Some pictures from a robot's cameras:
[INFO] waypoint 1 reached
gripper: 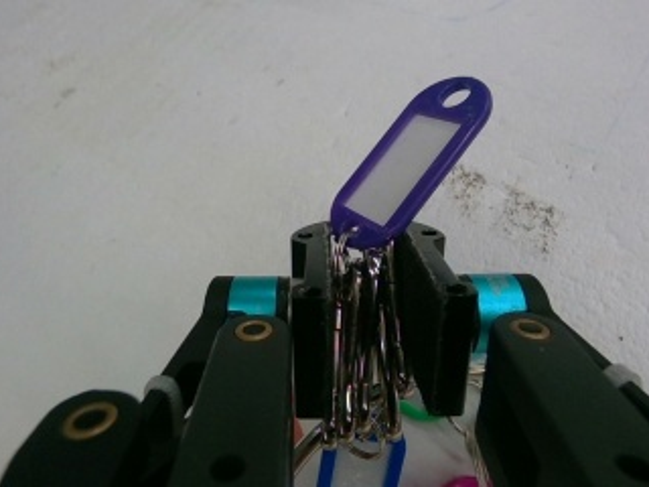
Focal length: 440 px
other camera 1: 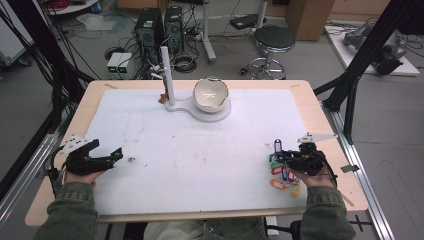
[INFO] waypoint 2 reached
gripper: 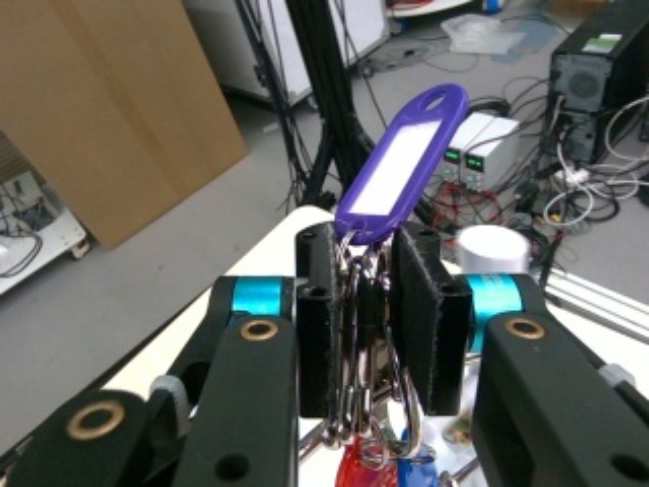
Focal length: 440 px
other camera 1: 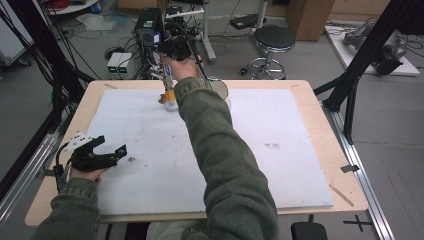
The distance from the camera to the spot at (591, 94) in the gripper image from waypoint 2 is 49.7 in.
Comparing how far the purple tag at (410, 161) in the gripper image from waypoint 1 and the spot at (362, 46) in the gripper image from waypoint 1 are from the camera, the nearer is the purple tag at (410, 161) in the gripper image from waypoint 1.
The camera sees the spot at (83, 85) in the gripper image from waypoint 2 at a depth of 56.9 in.
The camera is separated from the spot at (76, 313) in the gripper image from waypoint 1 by 7.1 in.
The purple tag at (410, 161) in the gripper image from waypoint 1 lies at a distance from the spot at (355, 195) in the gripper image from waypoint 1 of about 0.7 in.
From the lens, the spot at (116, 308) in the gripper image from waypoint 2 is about 59.2 in away.
